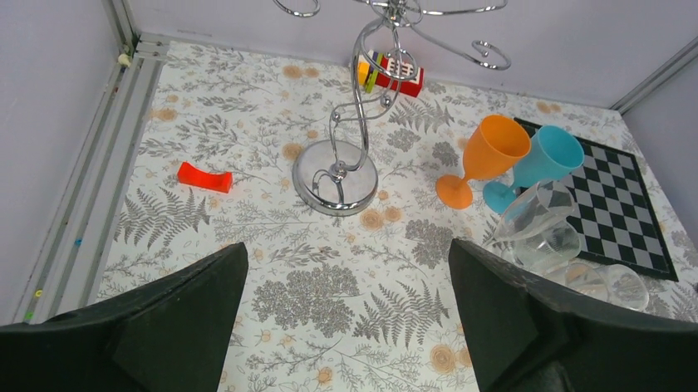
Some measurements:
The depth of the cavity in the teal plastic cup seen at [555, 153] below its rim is 15.9 cm.
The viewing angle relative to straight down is 33°.
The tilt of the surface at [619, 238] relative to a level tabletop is 1°.
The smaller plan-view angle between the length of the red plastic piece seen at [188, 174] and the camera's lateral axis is 6°.
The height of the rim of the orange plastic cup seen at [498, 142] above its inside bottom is 16.4 cm.
